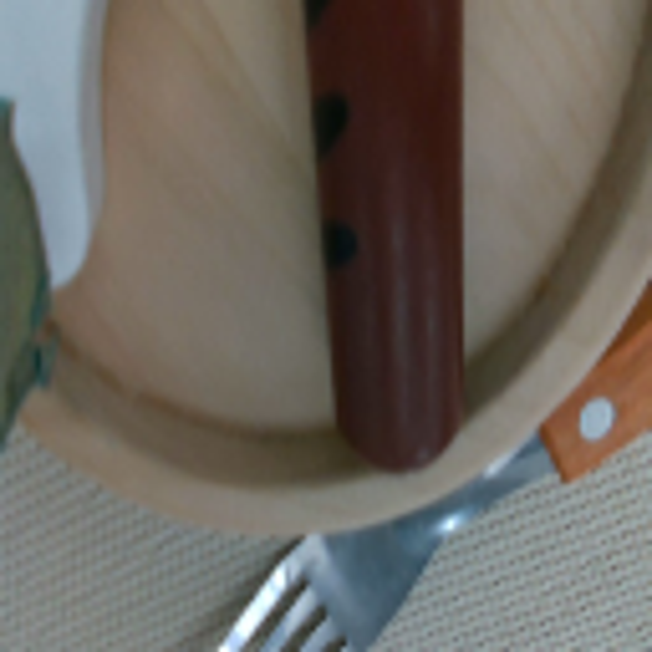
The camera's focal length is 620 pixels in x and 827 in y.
[INFO] the brown sausage @ (389, 231) distance from lens: 8 centimeters
[INFO] the fork @ (343, 598) vs the pale wooden dish @ (180, 384) closest: the pale wooden dish
[INFO] distance camera to the spot at (455, 333): 9 centimeters
